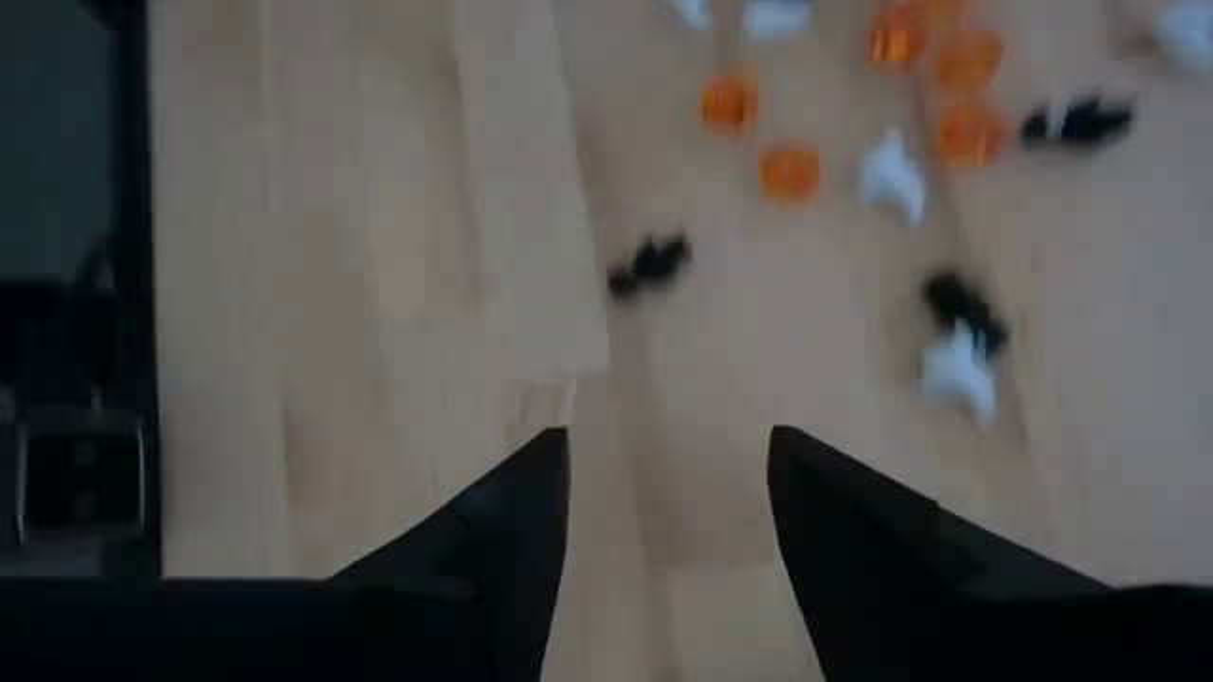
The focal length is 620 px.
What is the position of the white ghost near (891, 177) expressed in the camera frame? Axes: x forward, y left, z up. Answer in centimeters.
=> [22.8, -10.4, 6.2]
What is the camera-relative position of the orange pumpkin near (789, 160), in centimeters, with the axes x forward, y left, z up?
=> [24.1, -7.0, 7.2]
